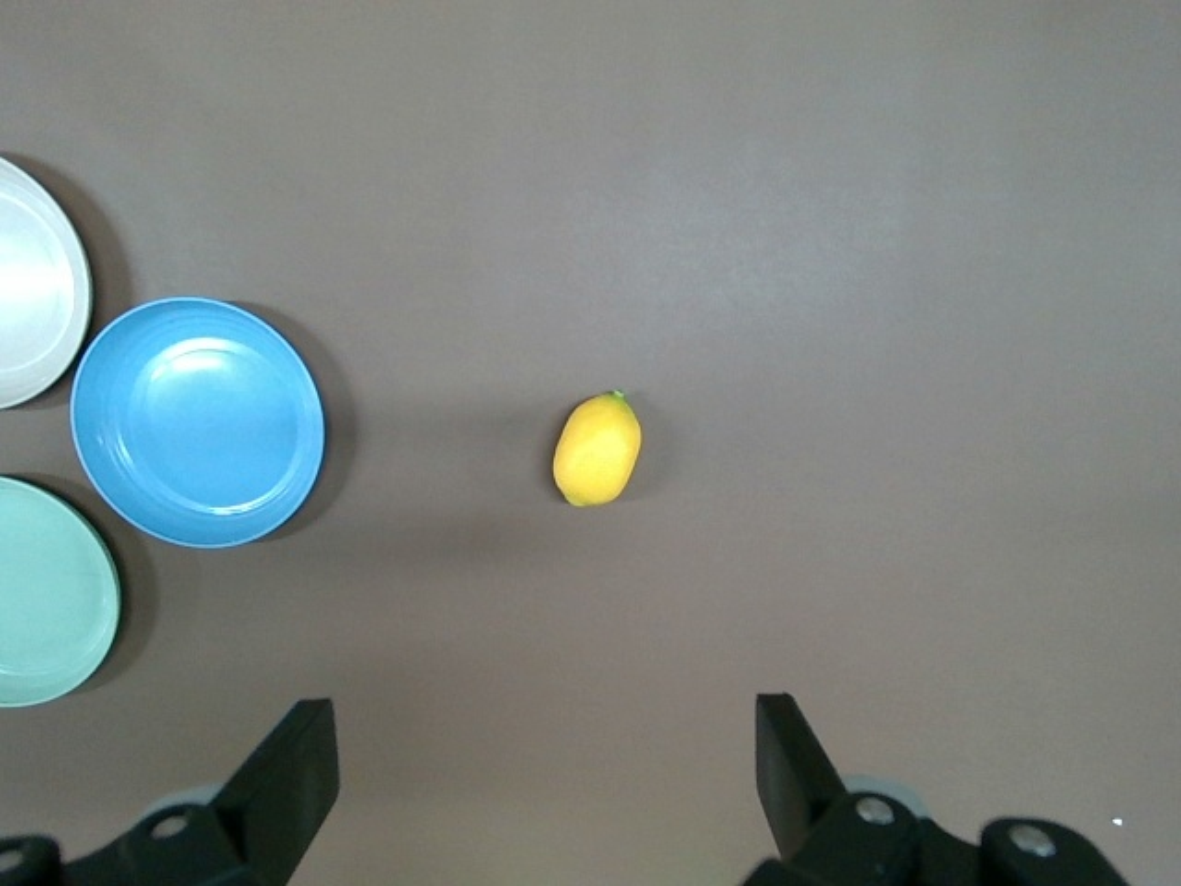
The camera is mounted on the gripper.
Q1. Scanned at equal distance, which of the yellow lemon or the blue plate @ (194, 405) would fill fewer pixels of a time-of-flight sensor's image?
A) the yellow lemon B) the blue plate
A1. A

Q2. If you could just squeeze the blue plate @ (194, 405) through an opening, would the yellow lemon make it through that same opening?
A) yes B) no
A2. A

